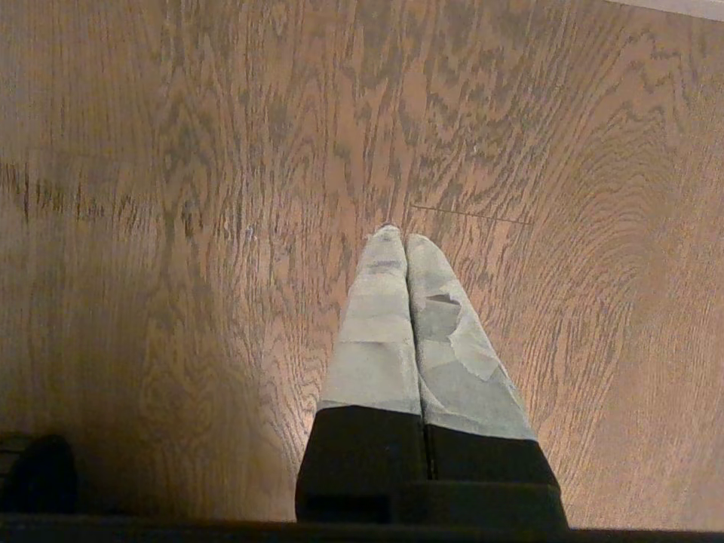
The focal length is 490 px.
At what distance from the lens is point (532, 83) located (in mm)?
491

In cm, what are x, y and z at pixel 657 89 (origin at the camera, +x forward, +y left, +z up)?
(49.8, -30.3, 18.7)

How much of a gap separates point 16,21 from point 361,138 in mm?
351

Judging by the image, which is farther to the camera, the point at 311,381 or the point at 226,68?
the point at 311,381

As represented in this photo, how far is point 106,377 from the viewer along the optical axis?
1.782 feet

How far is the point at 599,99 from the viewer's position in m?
0.498

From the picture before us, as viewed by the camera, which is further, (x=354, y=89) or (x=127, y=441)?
(x=127, y=441)

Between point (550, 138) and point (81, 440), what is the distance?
0.627 m

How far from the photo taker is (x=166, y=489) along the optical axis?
1.893 ft

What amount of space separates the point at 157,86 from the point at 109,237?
165mm

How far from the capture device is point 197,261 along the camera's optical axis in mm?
518

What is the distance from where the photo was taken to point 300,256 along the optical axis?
0.521 metres

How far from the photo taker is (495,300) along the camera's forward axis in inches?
21.36

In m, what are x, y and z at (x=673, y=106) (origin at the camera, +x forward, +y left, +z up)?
(0.503, -0.323, 0.171)

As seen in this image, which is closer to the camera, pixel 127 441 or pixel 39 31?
pixel 39 31

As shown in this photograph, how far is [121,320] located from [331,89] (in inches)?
13.23

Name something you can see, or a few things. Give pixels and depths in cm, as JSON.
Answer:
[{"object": "black wheel", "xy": [15, 471], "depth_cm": 47.0}]

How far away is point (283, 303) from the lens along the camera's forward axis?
1.744ft
